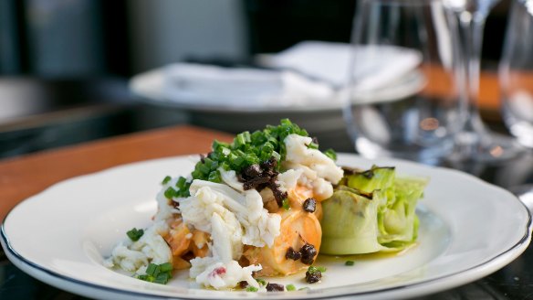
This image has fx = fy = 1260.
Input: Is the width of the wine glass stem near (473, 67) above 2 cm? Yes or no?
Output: no
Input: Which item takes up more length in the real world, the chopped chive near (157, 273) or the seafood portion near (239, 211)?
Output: the seafood portion
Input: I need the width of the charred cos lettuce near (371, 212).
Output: roughly 4.8 cm
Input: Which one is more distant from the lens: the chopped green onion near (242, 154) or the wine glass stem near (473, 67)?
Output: the wine glass stem
